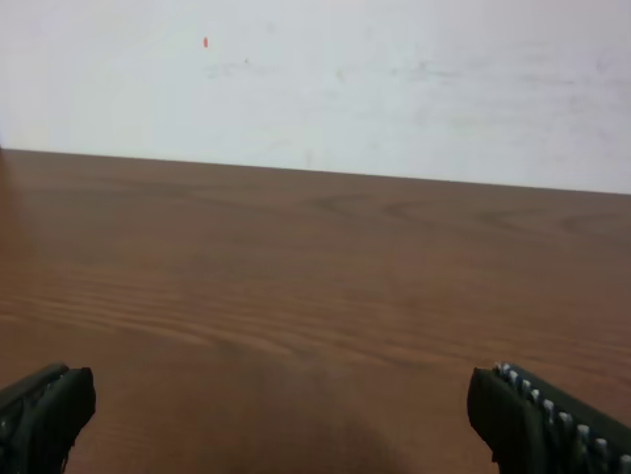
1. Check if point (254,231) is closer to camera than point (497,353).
no
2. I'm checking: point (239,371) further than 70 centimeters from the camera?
no
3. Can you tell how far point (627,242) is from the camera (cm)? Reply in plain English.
The depth is 49.2 centimeters.
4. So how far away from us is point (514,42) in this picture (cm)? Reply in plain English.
Maybe 50.5 centimeters.
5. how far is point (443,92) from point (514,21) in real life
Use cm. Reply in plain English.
Around 10.2 centimeters.
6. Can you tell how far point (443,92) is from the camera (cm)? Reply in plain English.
Looks like 53.8 centimeters.
